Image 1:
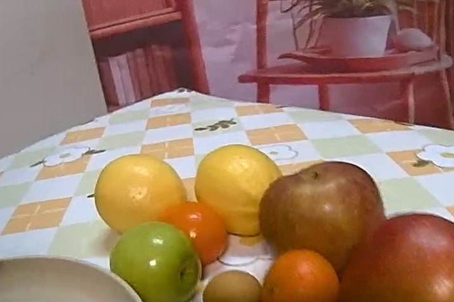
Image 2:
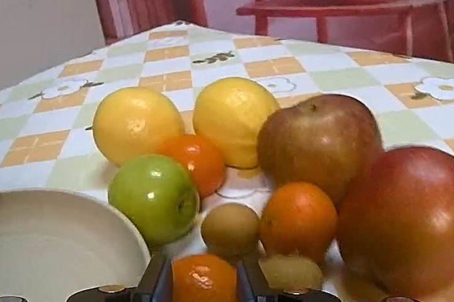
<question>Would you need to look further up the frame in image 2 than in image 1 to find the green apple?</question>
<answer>Yes.</answer>
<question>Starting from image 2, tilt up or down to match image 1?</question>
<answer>Up.</answer>
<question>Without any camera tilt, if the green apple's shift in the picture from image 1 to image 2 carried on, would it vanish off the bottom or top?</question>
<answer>Top.</answer>
